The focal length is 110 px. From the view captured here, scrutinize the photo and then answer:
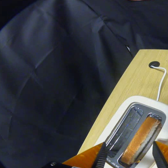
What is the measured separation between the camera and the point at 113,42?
835 mm

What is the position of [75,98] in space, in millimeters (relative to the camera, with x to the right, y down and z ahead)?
(-75, 132, 880)

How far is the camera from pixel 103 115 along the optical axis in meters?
0.481

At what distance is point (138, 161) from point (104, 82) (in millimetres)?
911

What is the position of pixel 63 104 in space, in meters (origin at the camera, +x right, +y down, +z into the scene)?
(-0.172, 0.178, 0.825)

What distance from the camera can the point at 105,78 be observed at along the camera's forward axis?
984 millimetres

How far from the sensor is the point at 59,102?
0.805 metres

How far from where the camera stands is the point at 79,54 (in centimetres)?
84.7

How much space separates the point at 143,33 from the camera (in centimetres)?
67.1

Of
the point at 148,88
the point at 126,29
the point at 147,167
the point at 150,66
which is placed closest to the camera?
the point at 147,167

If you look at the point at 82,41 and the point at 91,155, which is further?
the point at 82,41

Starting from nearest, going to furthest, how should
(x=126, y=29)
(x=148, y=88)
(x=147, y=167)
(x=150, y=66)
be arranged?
(x=147, y=167), (x=148, y=88), (x=150, y=66), (x=126, y=29)

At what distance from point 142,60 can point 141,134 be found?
0.517 meters

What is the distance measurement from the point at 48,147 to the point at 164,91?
3.103ft

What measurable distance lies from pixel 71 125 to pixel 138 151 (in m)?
0.802

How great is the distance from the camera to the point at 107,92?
1037 millimetres

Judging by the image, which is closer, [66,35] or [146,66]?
[146,66]

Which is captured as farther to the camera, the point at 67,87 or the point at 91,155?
the point at 67,87

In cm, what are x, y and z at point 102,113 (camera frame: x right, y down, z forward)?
(8.8, 16.5, 49.1)

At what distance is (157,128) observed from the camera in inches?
4.83

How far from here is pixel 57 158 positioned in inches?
28.84

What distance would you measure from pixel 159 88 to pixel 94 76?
2.195 ft

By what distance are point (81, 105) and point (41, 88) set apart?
0.386 meters
